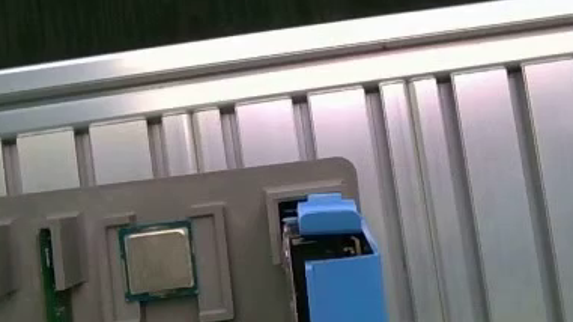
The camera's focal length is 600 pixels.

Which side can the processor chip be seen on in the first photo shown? left
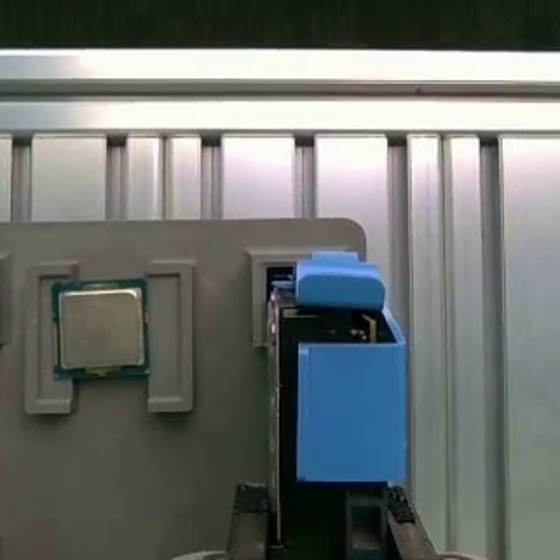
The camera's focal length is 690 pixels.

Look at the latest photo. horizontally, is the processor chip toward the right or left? left
